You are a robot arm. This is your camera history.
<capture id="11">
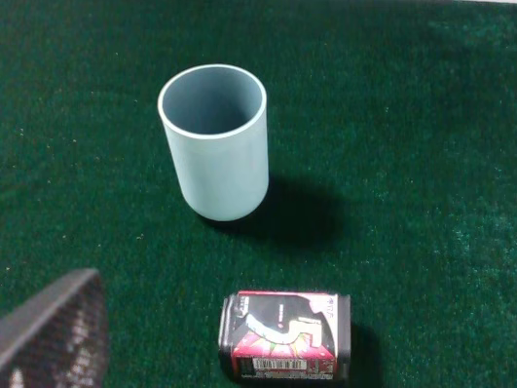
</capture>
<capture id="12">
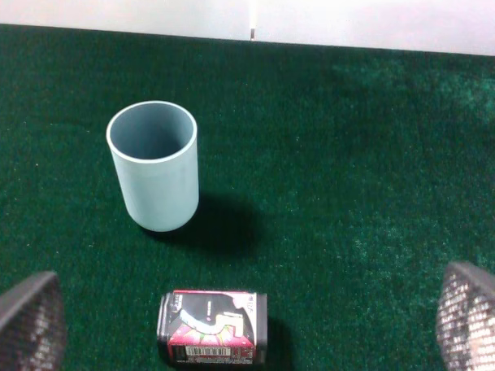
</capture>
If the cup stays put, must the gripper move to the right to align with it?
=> no
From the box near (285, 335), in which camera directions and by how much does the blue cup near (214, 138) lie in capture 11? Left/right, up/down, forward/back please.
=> left: 46 mm, up: 116 mm, forward: 21 mm
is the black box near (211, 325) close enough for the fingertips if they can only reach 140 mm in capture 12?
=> no
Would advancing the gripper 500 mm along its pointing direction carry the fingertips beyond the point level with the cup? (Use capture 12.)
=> yes
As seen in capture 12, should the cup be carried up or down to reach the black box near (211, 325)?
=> down
